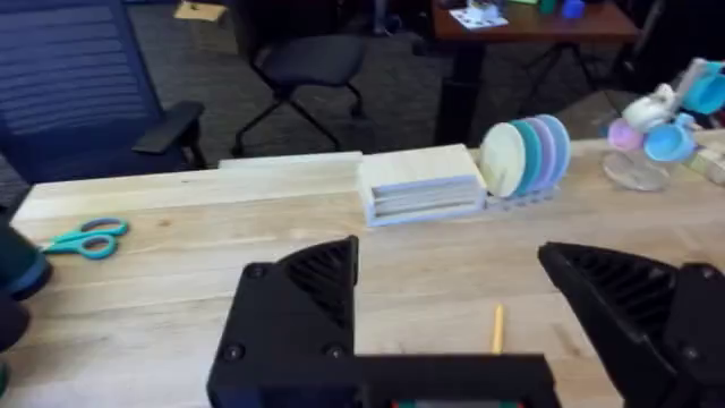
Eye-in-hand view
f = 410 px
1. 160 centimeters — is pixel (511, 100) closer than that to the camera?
nope
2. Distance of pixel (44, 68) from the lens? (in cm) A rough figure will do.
Looks like 109 centimeters.
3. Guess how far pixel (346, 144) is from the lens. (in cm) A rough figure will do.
200 centimeters or so.
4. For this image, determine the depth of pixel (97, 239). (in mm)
590 millimeters or so.
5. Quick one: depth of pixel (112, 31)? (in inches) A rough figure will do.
Roughly 43 inches.
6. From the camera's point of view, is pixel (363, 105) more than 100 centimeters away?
yep
